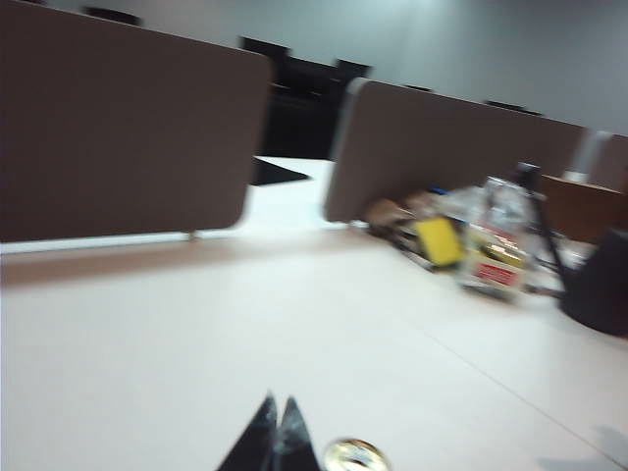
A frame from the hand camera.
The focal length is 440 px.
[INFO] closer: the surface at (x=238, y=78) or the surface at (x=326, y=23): the surface at (x=238, y=78)
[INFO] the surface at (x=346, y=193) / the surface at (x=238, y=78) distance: 38 cm
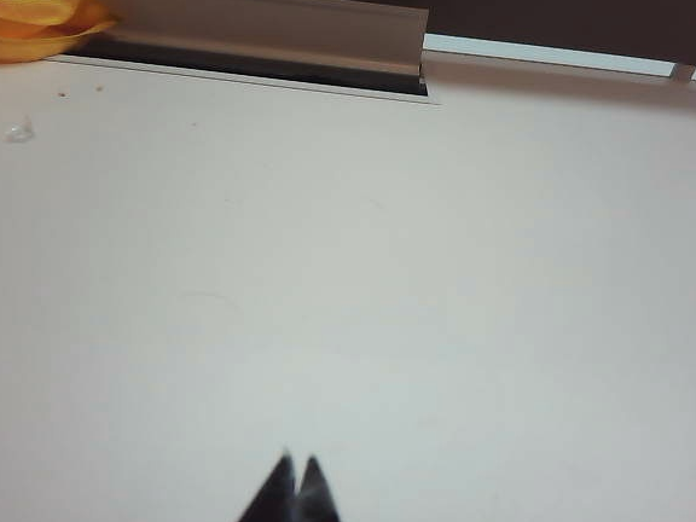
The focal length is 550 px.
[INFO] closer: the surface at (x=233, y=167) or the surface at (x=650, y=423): the surface at (x=650, y=423)
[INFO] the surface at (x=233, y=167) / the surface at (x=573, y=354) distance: 25 cm
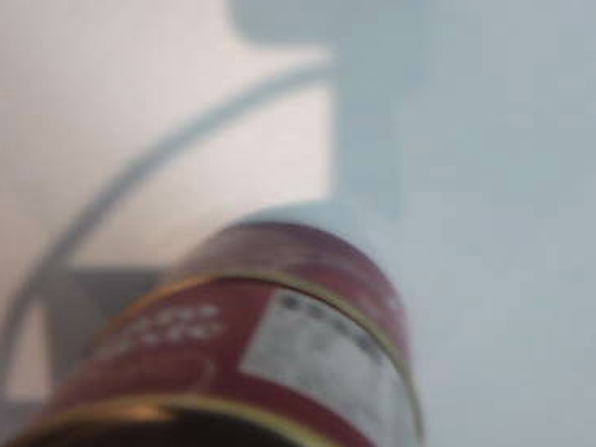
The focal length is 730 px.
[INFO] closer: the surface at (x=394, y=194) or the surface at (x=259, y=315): the surface at (x=259, y=315)
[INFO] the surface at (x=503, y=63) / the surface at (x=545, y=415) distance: 7 cm
